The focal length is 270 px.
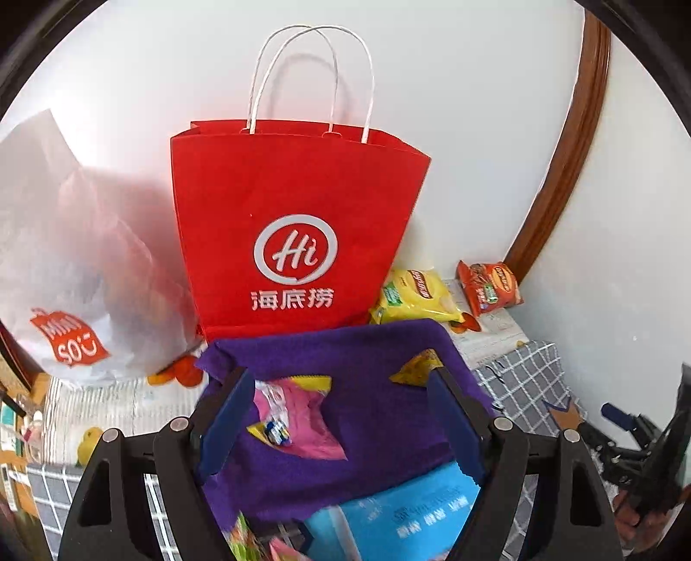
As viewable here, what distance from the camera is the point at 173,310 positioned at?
0.891 ft

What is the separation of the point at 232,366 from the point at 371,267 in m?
0.204

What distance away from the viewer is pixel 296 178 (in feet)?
0.663

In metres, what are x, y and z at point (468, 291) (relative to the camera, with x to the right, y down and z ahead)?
(0.266, -0.018, 0.509)

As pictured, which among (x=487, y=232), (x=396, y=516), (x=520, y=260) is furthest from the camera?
(x=520, y=260)

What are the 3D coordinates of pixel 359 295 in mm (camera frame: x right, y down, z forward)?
(23, -6, 326)

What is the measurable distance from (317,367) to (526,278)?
592mm

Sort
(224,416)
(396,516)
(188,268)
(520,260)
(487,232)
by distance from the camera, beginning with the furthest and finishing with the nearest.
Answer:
(520,260), (487,232), (188,268), (396,516), (224,416)

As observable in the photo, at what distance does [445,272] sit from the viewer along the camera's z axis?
549 millimetres

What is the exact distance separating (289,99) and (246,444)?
0.382 meters

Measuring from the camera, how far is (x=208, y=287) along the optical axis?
0.252 metres

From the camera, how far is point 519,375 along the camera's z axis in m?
0.386

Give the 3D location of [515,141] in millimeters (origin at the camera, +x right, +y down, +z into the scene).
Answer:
(325, -296, 350)

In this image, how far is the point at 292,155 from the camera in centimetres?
18.6

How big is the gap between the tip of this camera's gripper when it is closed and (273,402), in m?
0.129

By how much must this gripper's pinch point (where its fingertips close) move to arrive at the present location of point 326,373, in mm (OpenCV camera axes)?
(-18, 60, 202)

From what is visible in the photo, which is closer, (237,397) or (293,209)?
(237,397)

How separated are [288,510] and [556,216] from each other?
73.5 cm

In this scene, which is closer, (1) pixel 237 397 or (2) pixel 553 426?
(1) pixel 237 397

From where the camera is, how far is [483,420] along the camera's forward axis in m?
0.071

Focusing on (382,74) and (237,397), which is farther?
(382,74)

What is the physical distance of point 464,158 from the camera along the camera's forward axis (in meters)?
0.357

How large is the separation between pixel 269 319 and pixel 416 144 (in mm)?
312

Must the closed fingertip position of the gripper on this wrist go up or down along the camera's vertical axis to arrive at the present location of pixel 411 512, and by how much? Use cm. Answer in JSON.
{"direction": "down", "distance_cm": 15.2}

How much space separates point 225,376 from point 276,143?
0.243 m

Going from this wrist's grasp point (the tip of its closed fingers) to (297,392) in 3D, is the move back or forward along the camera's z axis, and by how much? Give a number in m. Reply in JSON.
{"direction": "forward", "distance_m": 0.108}

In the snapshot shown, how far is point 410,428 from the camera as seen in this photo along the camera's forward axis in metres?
0.293
